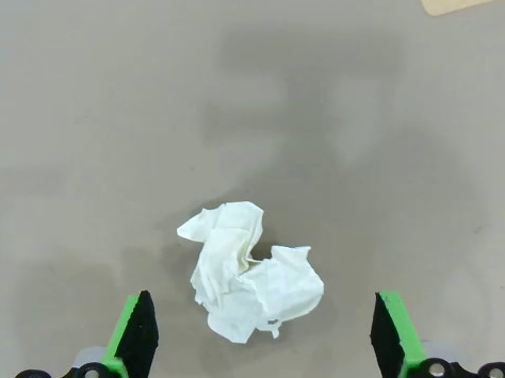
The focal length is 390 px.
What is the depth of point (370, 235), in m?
0.168
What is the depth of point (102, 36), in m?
0.159
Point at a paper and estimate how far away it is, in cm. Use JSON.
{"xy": [247, 295], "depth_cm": 15.0}
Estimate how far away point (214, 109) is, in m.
0.162
